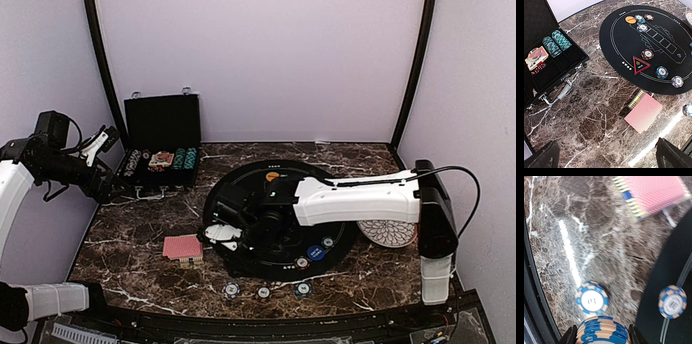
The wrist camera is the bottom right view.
Width of the single chip at pixel (592, 300) please. I need it in centimeters. Round it.
4 cm
depth from camera for the marble tabletop at pixel (597, 244)
I need it in centimeters. Round it.
17 cm
Depth reading at the single chip at pixel (592, 300) in centimeters? Round it.
16 cm
